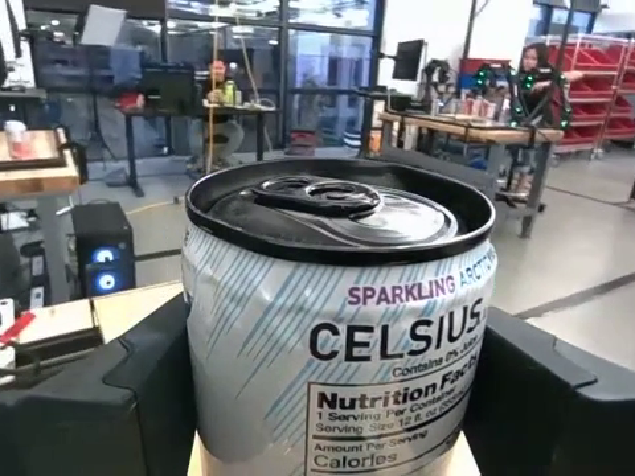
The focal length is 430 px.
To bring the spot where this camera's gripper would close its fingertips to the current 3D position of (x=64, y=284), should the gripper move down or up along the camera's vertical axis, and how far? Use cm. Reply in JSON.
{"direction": "down", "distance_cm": 14.2}

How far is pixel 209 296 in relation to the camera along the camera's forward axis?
67mm

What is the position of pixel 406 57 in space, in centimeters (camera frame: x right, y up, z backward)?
(75.7, 154.5, -369.5)

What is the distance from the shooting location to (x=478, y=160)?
130.56 inches

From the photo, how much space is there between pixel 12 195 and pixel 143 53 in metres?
3.538

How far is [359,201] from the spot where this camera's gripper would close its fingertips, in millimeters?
43

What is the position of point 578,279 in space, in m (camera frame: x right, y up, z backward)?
(1.589, -0.253, -2.704)

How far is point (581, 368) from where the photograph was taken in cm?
6.7

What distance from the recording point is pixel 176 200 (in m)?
3.640

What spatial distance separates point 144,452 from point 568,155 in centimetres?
657.9

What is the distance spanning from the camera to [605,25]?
206.16 inches

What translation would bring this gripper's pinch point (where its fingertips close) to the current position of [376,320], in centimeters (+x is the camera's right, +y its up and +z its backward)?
(0.4, 0.6, 4.9)

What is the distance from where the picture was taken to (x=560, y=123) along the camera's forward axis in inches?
124.84

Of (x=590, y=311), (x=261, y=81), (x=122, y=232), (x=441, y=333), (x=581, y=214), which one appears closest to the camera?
(x=441, y=333)

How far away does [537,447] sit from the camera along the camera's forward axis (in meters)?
0.070

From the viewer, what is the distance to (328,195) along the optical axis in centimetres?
7.6

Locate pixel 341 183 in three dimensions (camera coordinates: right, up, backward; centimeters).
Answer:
(0.5, 1.1, -8.5)

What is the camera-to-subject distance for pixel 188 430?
0.082 metres

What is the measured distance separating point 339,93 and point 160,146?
2.191 m

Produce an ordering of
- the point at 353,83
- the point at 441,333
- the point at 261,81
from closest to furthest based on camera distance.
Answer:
1. the point at 441,333
2. the point at 261,81
3. the point at 353,83

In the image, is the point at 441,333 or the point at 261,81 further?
the point at 261,81

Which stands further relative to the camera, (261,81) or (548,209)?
(261,81)

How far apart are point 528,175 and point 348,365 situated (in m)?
3.708

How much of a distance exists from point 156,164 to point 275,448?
184.35 inches

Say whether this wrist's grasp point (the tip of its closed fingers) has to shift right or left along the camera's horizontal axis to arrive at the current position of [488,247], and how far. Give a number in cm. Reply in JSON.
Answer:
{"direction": "right", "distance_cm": 2.4}

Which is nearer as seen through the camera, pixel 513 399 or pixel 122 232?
pixel 513 399
